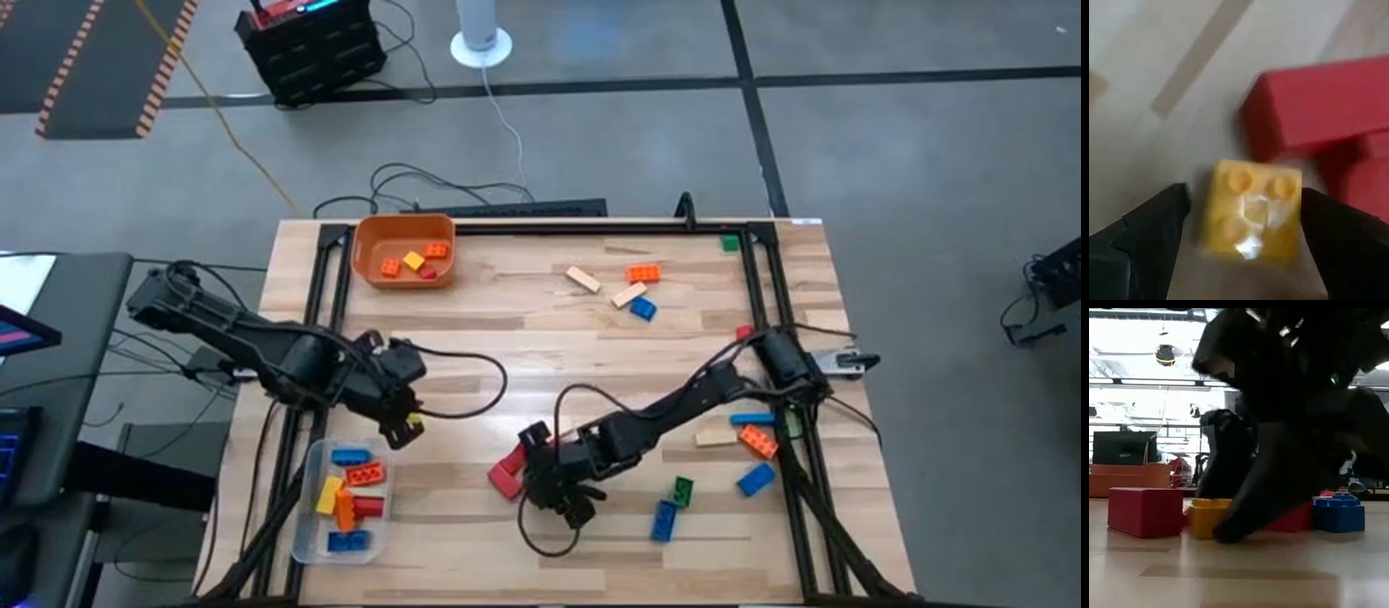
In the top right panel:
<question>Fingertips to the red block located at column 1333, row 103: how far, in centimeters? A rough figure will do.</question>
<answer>around 5 centimeters</answer>
